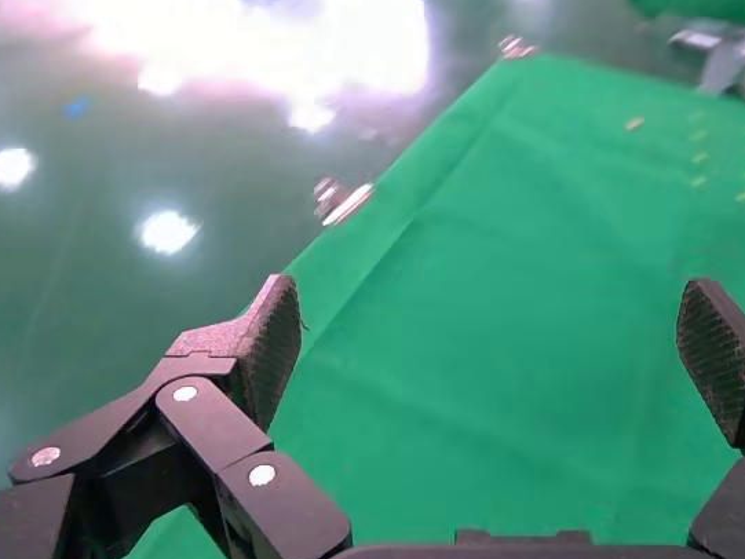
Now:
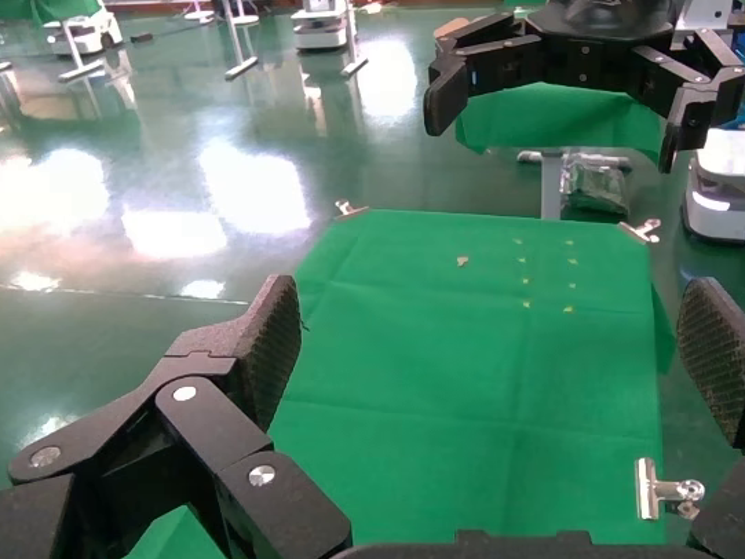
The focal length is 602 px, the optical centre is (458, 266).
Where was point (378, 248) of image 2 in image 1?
[543, 94]
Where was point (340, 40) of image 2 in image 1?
out of view
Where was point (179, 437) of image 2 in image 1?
on the gripper
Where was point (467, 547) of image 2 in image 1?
on the gripper
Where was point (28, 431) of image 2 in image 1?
[166, 214]
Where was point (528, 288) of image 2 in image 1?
[701, 166]
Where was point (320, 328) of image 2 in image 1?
[481, 161]
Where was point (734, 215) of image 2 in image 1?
out of view
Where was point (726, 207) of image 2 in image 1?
out of view
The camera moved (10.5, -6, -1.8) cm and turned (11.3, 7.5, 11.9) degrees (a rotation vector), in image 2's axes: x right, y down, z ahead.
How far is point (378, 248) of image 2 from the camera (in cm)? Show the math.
Match in image 1: (543, 94)
Lens distortion: small
Corrected for the turn = (543, 94) rotated by (-11.3, -7.5, -11.9) degrees = (439, 212)
Shift in x = 439 - 378 = 61 px
Pixels from centre = 439 - 458 = -19 px
Depth = (focal length * move right - pixels from centre * move ahead) / shift = (602 * 10.5 - (-19) * (-1.8)) / 61 = (6321 - 34.2) / 61 = 6286.8 / 61 = 103.1 cm
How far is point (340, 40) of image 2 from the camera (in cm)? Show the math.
Match in image 1: out of view, so can't triangulate
Estimated depth ≈ 447.2 cm
